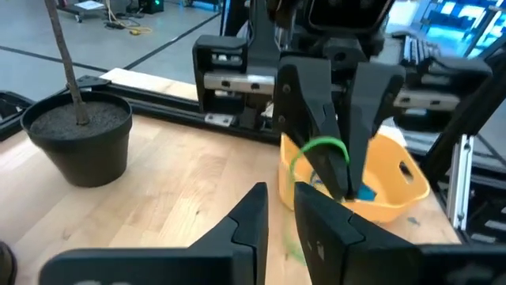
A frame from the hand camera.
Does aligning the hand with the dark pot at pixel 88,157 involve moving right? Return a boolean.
false
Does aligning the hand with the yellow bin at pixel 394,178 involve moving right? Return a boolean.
true
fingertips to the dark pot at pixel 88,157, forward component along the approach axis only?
19.2 cm or so.
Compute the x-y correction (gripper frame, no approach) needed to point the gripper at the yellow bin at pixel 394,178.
Move the gripper 21.4 cm right and 13.6 cm down.
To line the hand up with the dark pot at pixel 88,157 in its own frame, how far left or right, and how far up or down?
To center the dark pot at pixel 88,157 on the tool axis, the gripper moves 21.6 cm left and 6.6 cm down.
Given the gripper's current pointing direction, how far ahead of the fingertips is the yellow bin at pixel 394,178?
27.4 cm in the pointing direction.
